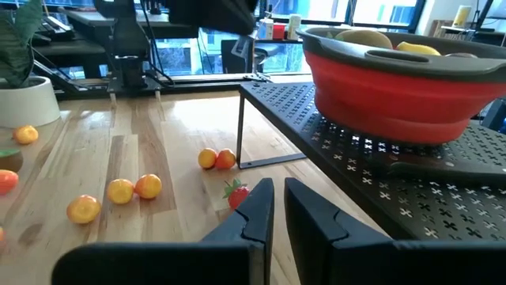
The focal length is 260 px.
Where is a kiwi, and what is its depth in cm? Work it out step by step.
Position in the image: (362, 36)
Edges: (340, 33), (390, 41)
Apparent size = √((390 - 340)² + (41 - 33)²) = 51 px
True size ≈ 5.0 cm
Distance = focal length × true size / apparent size = 260 × 5.0 / 51 = 25.5 cm
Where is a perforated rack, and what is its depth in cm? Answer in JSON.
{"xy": [422, 209], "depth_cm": 15.1}
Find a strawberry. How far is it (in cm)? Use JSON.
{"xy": [236, 190], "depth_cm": 32.5}
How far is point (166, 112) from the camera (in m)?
0.598
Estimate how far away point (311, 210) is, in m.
0.074
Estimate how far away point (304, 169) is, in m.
0.424
